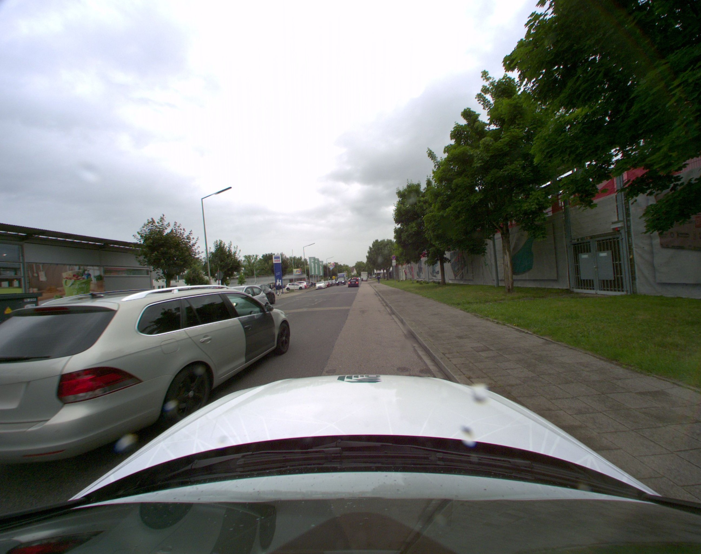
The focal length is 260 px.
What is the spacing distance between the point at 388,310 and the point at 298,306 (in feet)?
19.0

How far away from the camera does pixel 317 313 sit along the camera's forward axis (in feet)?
37.9

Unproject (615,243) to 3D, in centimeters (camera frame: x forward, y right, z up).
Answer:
(892, 883, 109)

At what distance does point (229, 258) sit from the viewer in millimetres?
27995

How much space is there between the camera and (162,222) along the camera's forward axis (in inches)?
681

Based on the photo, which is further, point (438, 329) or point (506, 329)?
point (438, 329)

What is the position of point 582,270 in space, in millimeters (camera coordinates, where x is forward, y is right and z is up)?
(10342, 8942, 197)

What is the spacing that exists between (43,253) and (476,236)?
2243cm

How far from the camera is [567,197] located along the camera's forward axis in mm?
5848

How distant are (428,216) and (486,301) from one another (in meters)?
4.98

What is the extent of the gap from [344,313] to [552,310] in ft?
22.7

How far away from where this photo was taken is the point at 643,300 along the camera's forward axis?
6810mm

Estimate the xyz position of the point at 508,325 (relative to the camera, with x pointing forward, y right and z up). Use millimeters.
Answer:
(6132, 3589, -1147)

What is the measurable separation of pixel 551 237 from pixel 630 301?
19.0ft

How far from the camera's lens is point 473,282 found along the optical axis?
20809 mm

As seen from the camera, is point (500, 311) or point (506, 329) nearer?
point (506, 329)

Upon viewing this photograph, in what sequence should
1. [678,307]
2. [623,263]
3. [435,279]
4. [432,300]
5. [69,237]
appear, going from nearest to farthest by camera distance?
[678,307], [623,263], [432,300], [69,237], [435,279]

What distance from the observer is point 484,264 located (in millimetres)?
18842

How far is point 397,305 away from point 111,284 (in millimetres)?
18858

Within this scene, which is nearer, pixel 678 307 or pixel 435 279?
pixel 678 307

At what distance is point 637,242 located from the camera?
820cm

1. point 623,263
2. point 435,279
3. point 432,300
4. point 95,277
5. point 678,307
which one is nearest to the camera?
point 678,307

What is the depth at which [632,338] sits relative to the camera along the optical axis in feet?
13.5
